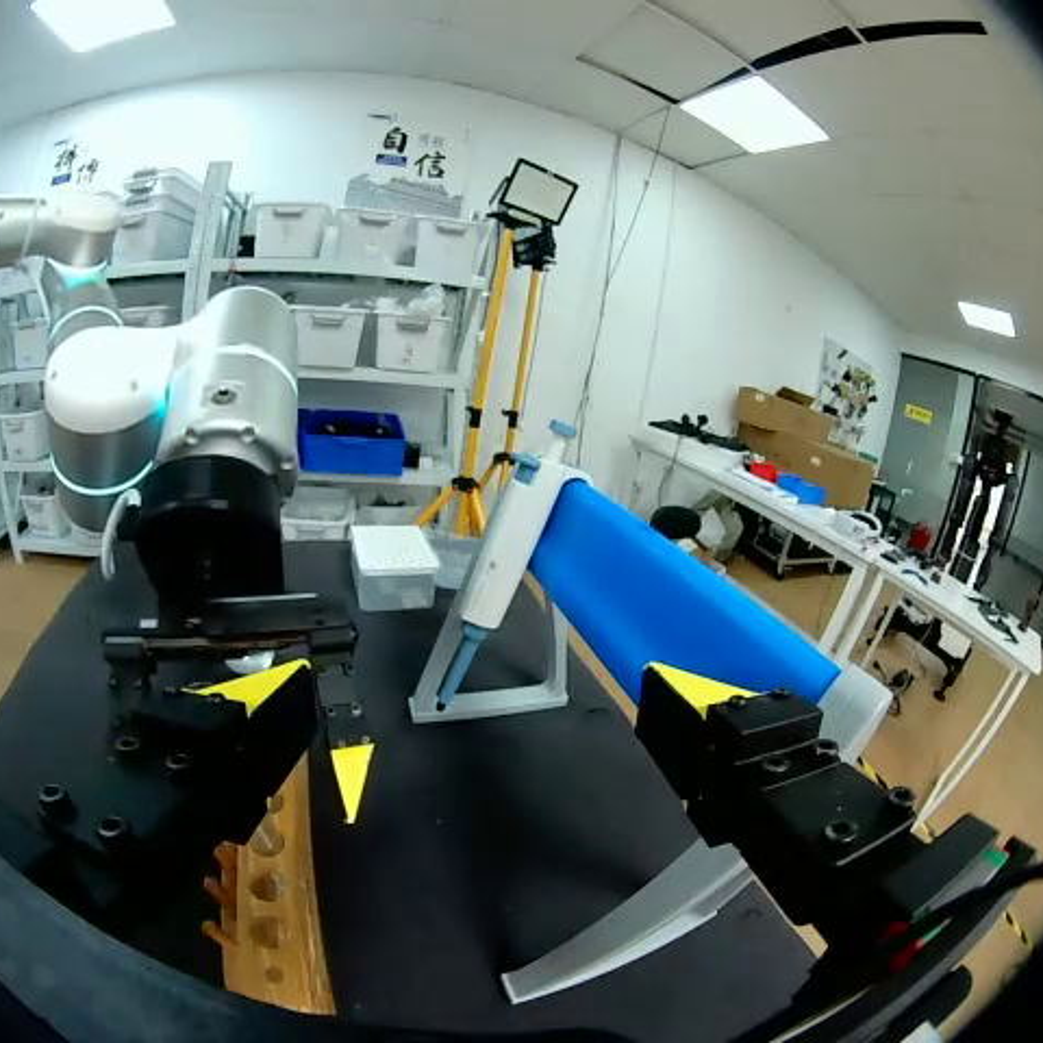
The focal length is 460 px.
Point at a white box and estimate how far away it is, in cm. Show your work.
Location: (392, 555)
Edge pixels: (352, 569), (437, 565)
Span in pixels = √((437 - 352)² + (569 - 565)²) = 85 px
Physical span ≈ 10.8 cm
Distance from the camera = focal length × physical span / span in pixels = 460 × 10.8 / 85 = 58.4 cm
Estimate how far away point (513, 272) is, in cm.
217.9
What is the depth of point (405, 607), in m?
0.592
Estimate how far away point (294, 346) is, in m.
0.330
